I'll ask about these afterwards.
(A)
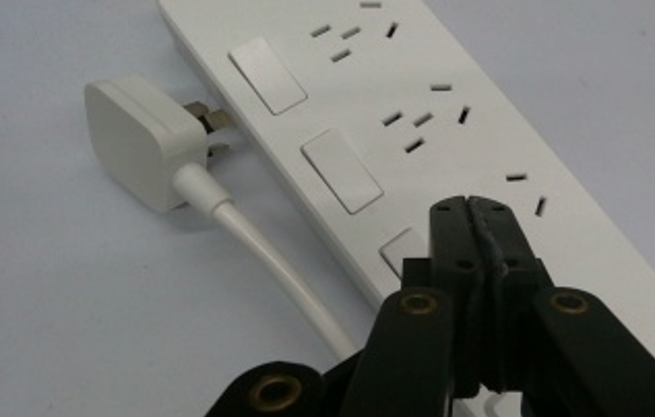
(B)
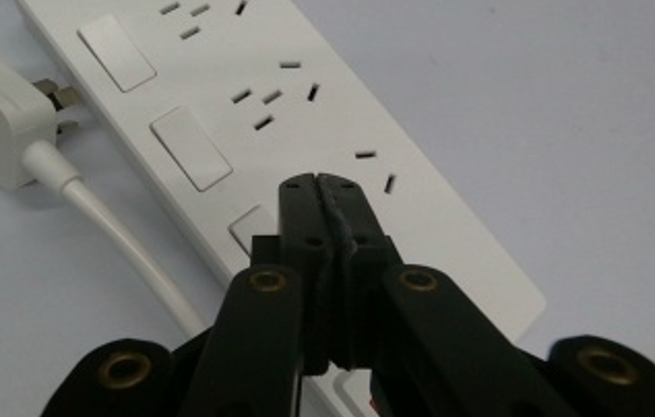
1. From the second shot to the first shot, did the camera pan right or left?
Left
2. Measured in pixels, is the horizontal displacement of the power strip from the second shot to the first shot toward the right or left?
Right
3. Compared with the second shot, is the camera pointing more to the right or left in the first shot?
Left
